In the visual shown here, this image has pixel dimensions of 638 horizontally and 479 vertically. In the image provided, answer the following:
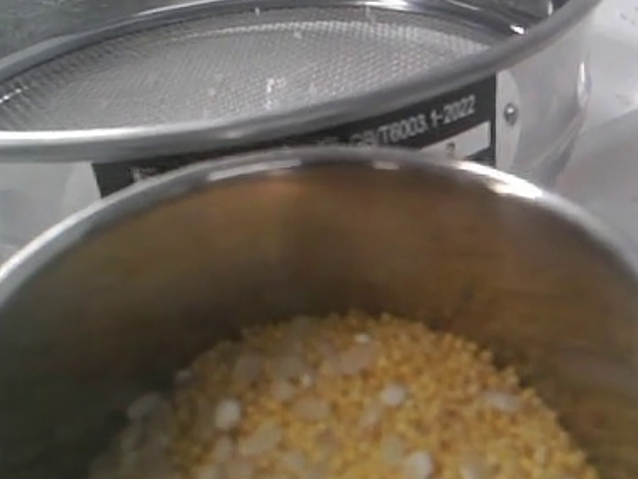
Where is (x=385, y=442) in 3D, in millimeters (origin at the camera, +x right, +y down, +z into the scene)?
(7, 23, 94)

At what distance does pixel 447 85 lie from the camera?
5.91 inches

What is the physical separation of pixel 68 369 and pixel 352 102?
0.07 m

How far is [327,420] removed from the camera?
0.10 meters

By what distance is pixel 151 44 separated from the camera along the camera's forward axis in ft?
1.06

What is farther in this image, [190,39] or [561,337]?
[190,39]

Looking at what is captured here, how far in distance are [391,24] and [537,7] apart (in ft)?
0.20

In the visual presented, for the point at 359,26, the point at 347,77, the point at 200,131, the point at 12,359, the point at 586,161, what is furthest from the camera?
the point at 359,26

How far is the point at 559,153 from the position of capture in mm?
191

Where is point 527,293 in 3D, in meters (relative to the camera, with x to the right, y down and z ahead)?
(0.027, 0.007, 0.106)

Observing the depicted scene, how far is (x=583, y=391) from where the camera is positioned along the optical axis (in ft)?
0.33

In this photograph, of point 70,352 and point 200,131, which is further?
point 200,131

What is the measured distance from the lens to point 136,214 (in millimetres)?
104

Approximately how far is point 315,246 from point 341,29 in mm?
219

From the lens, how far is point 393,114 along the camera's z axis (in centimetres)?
14.7

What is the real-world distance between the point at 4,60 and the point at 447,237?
23.0 cm

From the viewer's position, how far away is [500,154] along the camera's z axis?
0.17 metres

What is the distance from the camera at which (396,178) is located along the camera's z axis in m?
0.11

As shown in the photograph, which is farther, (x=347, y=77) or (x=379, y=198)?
(x=347, y=77)

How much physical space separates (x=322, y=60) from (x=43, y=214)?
0.17 meters

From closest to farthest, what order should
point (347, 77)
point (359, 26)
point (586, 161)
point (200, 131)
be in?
point (200, 131), point (586, 161), point (347, 77), point (359, 26)

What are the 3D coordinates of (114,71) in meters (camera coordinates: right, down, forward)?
(-0.074, -0.061, 0.305)
